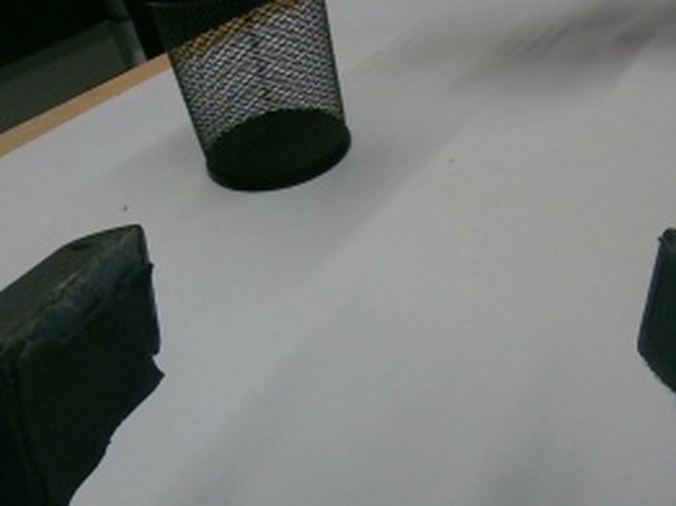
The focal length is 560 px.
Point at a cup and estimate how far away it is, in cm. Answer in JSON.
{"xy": [241, 14], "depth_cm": 23.7}
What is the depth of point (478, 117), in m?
0.322
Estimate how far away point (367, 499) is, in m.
0.157
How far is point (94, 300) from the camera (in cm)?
7.9
